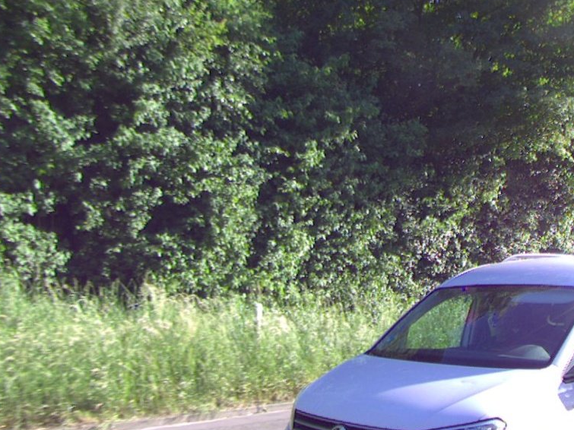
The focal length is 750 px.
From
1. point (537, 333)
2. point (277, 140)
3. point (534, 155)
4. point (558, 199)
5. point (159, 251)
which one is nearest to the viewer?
point (537, 333)

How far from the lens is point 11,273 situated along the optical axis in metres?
11.4

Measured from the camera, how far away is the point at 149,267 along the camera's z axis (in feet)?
41.9

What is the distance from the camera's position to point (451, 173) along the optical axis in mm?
17934

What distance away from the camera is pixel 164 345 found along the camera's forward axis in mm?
9136

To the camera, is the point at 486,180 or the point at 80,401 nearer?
the point at 80,401

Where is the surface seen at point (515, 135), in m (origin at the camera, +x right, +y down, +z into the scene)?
(6.60, -2.18, 21.97)

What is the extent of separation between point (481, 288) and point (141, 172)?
8013mm

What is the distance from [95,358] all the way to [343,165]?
8392mm

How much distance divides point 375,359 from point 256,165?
9328 millimetres

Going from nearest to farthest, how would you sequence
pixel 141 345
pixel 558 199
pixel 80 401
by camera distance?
pixel 80 401 < pixel 141 345 < pixel 558 199

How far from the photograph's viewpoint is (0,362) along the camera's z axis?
823 cm

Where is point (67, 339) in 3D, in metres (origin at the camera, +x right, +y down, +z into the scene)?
(-2.25, 1.24, 7.69)

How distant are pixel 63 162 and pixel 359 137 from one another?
6560 millimetres

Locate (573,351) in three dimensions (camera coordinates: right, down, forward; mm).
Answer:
(1782, 815, 4613)

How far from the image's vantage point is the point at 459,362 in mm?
4785

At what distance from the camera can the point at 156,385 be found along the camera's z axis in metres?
8.58

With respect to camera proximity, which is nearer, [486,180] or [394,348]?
[394,348]

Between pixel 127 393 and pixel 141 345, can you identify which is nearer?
pixel 127 393

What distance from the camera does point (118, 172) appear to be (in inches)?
504

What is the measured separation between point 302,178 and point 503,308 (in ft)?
28.6

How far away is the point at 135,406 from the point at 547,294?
196 inches

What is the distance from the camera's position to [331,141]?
15427 mm
